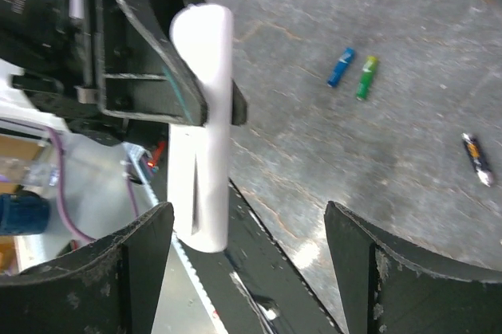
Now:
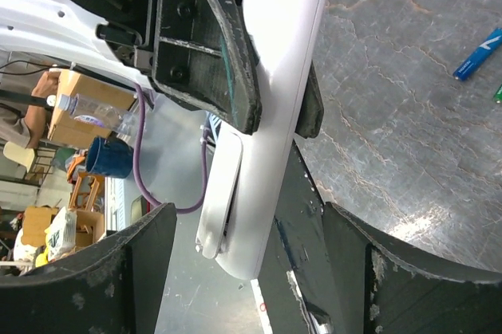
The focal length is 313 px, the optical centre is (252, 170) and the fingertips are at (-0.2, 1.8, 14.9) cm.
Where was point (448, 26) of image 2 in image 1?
[316, 48]
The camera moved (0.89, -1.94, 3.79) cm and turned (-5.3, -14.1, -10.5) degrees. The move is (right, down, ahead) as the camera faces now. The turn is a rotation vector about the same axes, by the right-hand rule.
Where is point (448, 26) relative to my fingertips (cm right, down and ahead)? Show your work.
Same point in image 1: (316, 48)
Lens distortion: small, but there's too little parallax to triangulate reliably
Depth by eye ≈ 27.2 cm
Right of the camera ≈ 17.3 cm
Down from the camera ≈ -12.7 cm
From the fingertips = (right, down, depth) − fingertips = (17.3, -12.7, 27.2) − (-0.2, 1.8, 14.9) = (17.5, -14.5, 12.3) cm
Would the fingertips close on that exact spot? no
